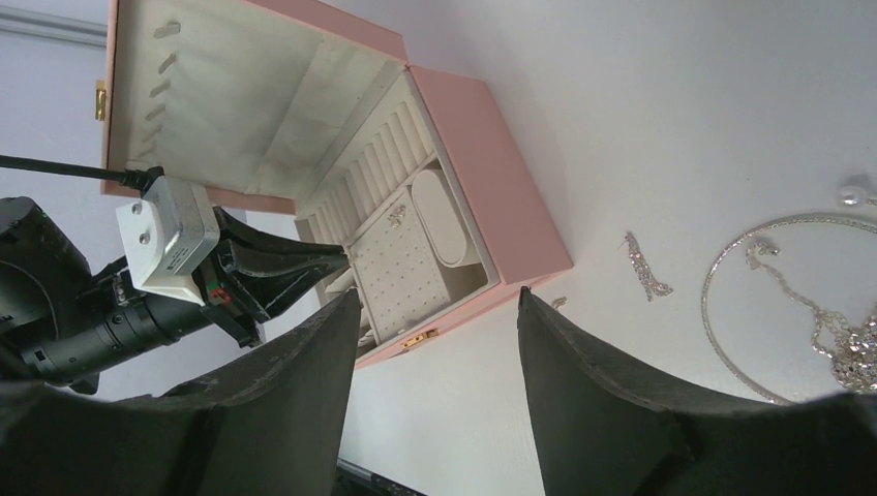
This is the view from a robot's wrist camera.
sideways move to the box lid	6 in to the left
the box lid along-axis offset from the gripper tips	8 in
